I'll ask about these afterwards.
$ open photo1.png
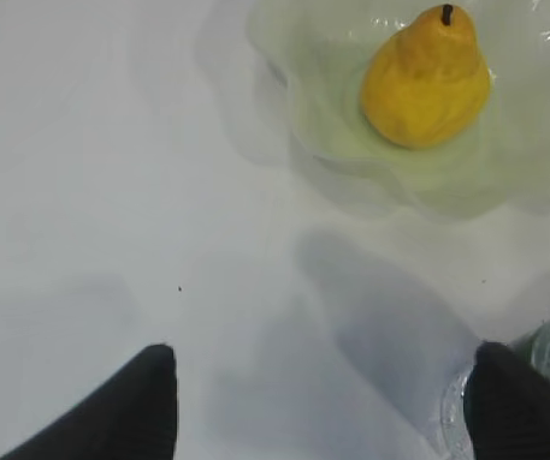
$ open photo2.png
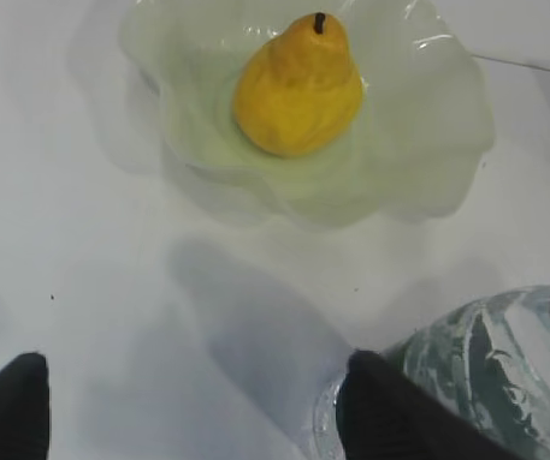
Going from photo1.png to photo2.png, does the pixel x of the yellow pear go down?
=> yes
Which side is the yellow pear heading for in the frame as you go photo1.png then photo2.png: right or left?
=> left
